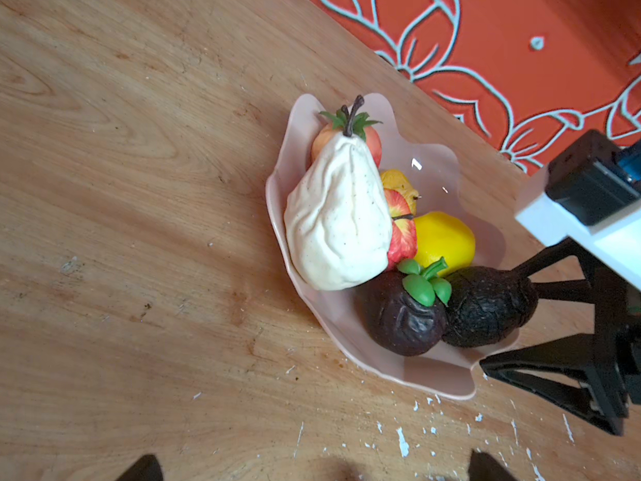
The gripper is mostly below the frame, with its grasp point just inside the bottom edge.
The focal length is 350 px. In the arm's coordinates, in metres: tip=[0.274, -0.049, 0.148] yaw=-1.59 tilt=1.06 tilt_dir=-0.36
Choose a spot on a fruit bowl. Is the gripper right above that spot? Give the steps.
Fruit bowl: at (432, 375)
Spot straight below the gripper: (192, 474)
Gap right in the image ≈ 0.146 m
Gap up in the image ≈ 0.057 m
Image right, in the arm's axes = (cos(yaw), sin(yaw)) = (cos(-1.59), sin(-1.59)) = (-0.019, -1.000)
Image up, in the arm's axes = (-sin(yaw), cos(yaw)) = (1.000, -0.019)
Move = gap right · image right + gap up · image up = 0.146 · (-0.019, -1.000) + 0.057 · (1.000, -0.019) = (0.054, -0.147) m
Target = tip + move = (0.274, -0.049) + (0.054, -0.147) = (0.328, -0.196) m
Length of the move = √(0.054² + (-0.147)²) = 0.157 m
Lined up (within 0.02 m)? 0.157 ≥ 0.02, so no
